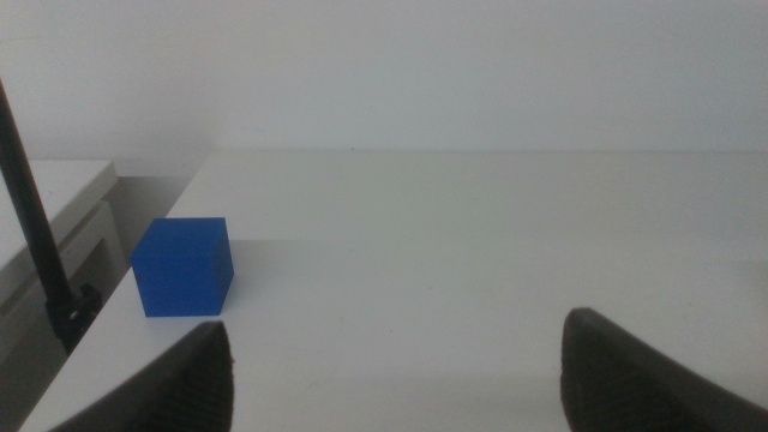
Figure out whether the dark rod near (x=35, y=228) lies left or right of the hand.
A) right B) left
B
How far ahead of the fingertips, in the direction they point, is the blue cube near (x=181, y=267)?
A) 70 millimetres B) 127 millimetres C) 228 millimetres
C
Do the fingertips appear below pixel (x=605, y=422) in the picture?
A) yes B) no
B
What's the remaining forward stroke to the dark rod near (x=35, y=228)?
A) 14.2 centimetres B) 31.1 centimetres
B
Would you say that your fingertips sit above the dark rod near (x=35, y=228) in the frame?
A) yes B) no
B
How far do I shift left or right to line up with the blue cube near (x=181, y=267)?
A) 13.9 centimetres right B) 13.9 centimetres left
B
